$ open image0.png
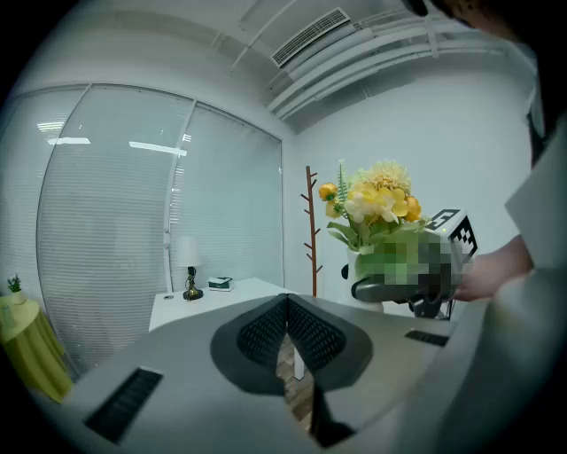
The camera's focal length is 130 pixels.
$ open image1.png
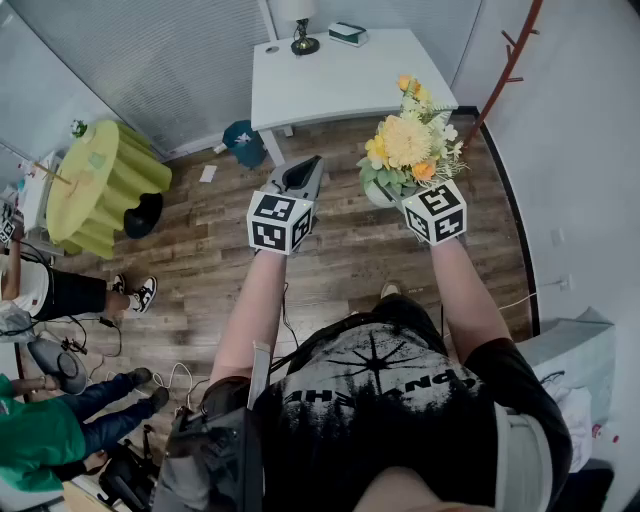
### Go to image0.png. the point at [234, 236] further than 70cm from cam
Yes.

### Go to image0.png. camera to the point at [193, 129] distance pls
The camera is 83.4cm from the point at [193, 129].

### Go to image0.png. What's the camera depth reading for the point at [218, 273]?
About 92.8cm.

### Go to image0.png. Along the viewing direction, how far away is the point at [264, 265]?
Roughly 121.8cm from the viewpoint.

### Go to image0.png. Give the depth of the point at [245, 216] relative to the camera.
I'd estimate 113.2cm.

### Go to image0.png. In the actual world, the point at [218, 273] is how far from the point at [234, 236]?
Estimated: 31.8cm.

